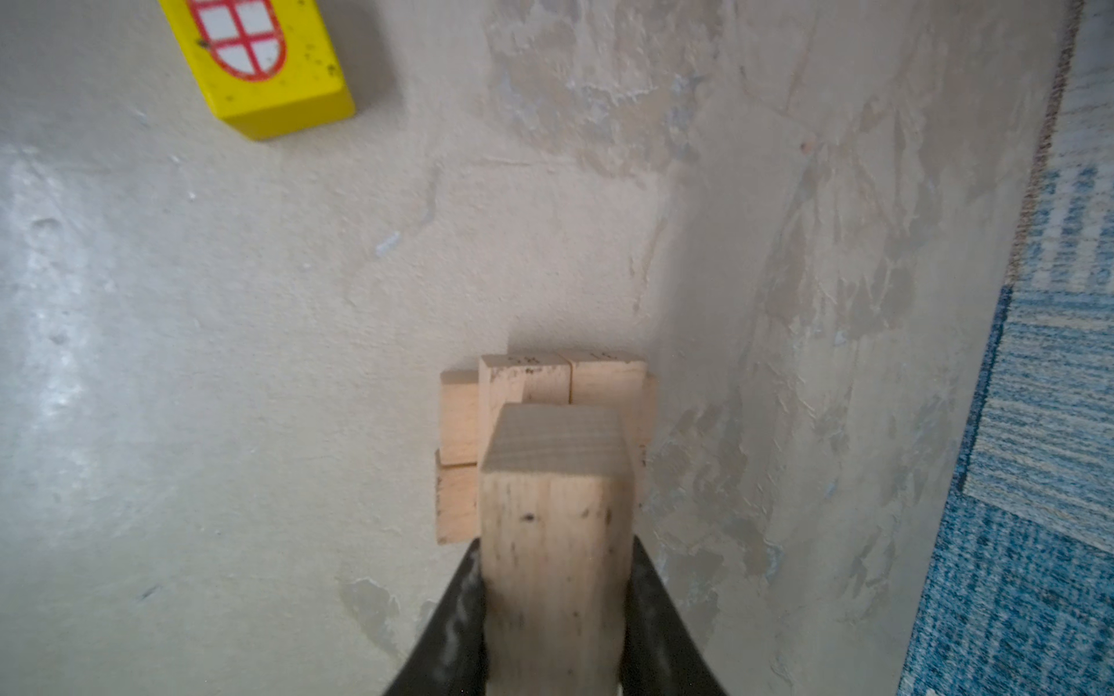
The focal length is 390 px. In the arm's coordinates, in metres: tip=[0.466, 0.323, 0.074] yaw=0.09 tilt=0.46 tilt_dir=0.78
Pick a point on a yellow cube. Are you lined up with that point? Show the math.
Yellow cube: at (257, 49)
Going straight down, the gripper lands at: (546, 567)
Gap right in the image ≈ -0.054 m
Gap up in the image ≈ 0.110 m
Image right, in the arm's axes = (cos(yaw), sin(yaw)) = (cos(0.09), sin(0.09)) = (0.996, 0.090)
Image up, in the arm's axes = (-sin(yaw), cos(yaw)) = (-0.090, 0.996)
Move = gap right × image right + gap up × image up = -0.054 × (0.996, 0.090) + 0.110 × (-0.090, 0.996) = (-0.064, 0.105) m
Target = tip + move = (0.466, 0.323) + (-0.064, 0.105) = (0.402, 0.428) m
Length of the move = √((-0.064)² + 0.105²) = 0.123 m
Lined up (within 0.02 m)? 0.123 ≥ 0.02, so no
